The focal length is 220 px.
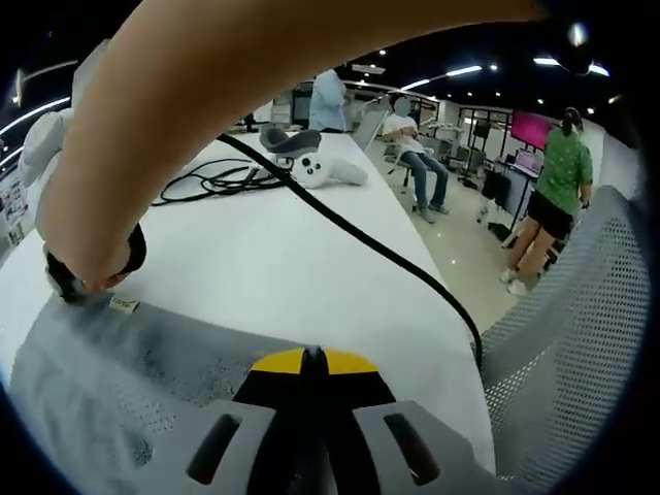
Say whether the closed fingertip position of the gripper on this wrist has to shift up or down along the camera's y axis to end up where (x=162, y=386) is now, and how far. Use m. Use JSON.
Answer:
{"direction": "down", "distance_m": 0.033}

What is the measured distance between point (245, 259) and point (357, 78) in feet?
22.610

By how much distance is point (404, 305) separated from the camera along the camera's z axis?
165 millimetres

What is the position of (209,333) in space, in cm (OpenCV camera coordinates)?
(-7.8, 5.6, 12.8)

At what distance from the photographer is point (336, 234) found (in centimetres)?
24.5

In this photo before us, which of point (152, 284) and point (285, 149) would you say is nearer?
point (152, 284)

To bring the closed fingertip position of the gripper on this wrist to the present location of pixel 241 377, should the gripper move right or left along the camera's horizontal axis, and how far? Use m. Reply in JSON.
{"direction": "left", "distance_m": 0.045}

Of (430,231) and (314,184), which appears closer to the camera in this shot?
(314,184)

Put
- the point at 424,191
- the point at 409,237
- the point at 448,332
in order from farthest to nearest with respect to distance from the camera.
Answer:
the point at 424,191 → the point at 409,237 → the point at 448,332

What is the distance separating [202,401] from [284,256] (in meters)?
0.147

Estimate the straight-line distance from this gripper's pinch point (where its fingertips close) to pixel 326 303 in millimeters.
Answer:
40

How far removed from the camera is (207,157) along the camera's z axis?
0.603 m

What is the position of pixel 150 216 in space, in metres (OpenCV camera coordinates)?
(-0.276, -0.056, 0.264)

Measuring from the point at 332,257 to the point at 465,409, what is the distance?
175 mm

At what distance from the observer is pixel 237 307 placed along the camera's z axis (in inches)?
5.94

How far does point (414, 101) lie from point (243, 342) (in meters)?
6.906

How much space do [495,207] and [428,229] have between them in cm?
224.9

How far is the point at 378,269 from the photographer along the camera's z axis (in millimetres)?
200

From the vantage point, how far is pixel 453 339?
136 mm

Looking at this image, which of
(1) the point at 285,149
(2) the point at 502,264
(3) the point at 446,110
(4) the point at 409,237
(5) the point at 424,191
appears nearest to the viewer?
(4) the point at 409,237

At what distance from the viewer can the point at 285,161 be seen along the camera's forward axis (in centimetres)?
46.0

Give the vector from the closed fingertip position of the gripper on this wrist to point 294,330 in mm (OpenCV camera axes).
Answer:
(-17, 3, 16)

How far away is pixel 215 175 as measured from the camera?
1.373 ft

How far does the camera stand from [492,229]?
2158 mm

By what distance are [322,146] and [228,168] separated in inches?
16.64

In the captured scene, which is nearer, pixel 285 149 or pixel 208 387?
pixel 208 387

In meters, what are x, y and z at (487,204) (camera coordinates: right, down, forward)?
(2.892, -0.822, 3.007)
